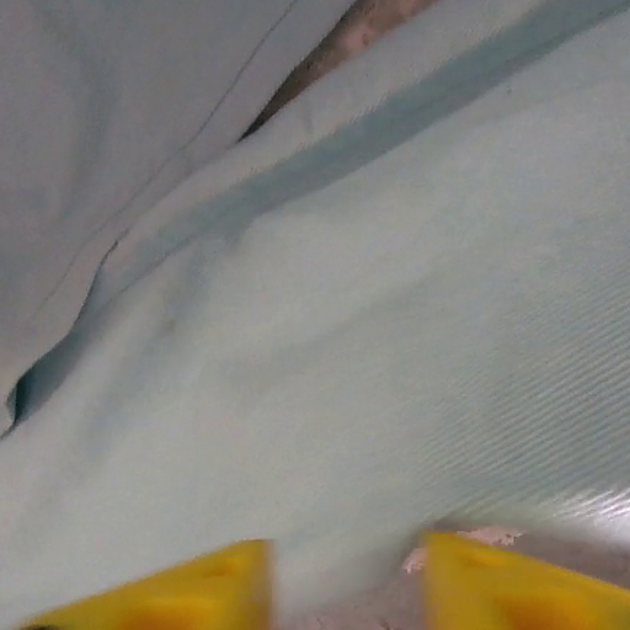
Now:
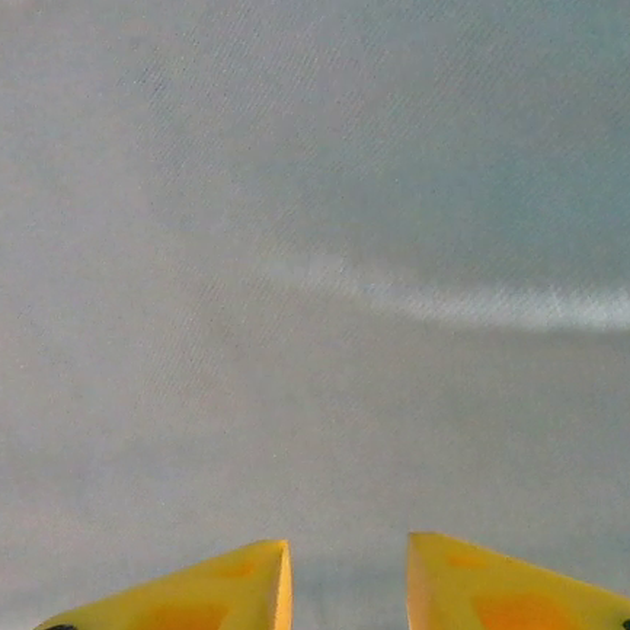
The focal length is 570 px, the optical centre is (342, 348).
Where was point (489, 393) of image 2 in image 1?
[190, 55]
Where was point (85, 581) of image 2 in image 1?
[53, 333]
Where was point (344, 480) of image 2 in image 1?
[150, 156]
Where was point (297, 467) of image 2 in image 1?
[129, 163]
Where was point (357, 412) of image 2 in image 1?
[144, 108]
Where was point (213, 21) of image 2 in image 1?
out of view
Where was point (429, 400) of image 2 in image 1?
[169, 78]
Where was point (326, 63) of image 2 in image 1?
out of view
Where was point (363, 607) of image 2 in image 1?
[179, 237]
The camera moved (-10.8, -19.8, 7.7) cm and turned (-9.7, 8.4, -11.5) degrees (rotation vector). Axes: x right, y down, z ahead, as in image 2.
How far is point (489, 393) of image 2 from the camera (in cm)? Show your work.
In image 1: (190, 55)
Lens distortion: small
Corrected for the turn = (190, 55) rotated by (9.7, -8.4, 11.5) degrees = (156, -137)
Disparity in y = -137 - 393 = -530 px
Pixels from centre = -137 - 348 = -485 px
Depth = (focal length * move down - pixels from centre * move ahead) / disparity = (570 * (-19.8) - (-485) * 7.7) / (-530) = (-11286 - (-3734.5)) / (-530) = -7551.5 / (-530) = 14.2 cm
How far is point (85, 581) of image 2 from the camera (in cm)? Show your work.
In image 1: (53, 333)
Lens distortion: small
Corrected for the turn = (53, 333) rotated by (9.7, -8.4, 11.5) degrees = (-51, 155)
Disparity in y = 155 - 581 = -426 px
Pixels from centre = 155 - 348 = -193 px
Depth = (focal length * move down - pixels from centre * move ahead) / disparity = (570 * (-19.8) - (-193) * 7.7) / (-426) = (-11286 - (-1486.1)) / (-426) = -9799.9 / (-426) = 23.0 cm
